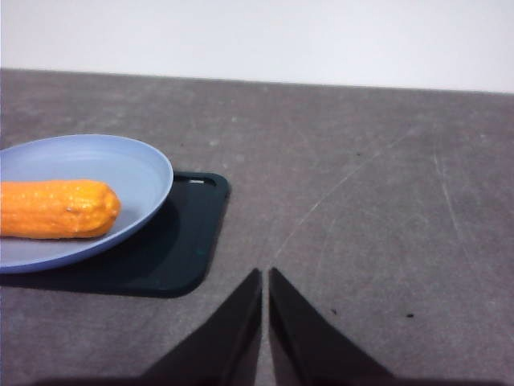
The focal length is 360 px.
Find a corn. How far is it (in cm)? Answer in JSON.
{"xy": [57, 210], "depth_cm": 27.1}
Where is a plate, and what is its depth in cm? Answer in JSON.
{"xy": [120, 165], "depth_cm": 38.6}
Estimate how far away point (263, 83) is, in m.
0.692
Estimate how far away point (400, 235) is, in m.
0.326
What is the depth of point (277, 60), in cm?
68.7
